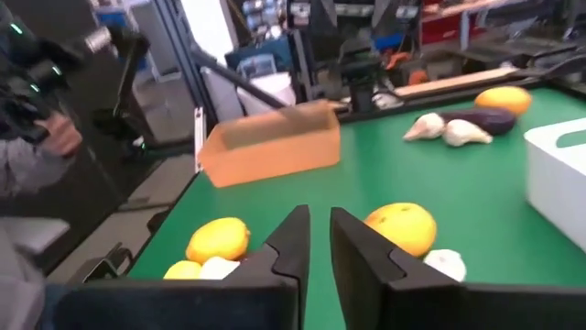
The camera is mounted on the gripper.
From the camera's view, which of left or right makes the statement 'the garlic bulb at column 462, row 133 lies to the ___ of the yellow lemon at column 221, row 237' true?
right

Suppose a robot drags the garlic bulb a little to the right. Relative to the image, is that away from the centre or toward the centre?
away from the centre

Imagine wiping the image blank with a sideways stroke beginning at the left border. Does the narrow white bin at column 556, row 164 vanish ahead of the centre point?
no

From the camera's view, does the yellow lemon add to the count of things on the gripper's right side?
no

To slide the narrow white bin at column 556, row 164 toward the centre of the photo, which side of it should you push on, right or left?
right

